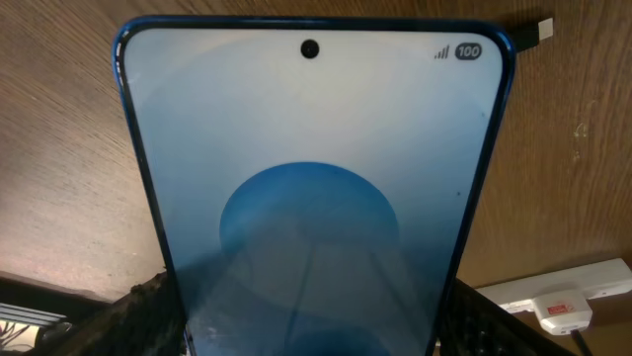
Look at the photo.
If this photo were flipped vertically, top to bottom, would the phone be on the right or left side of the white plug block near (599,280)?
left

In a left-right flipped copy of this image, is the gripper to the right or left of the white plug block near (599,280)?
right

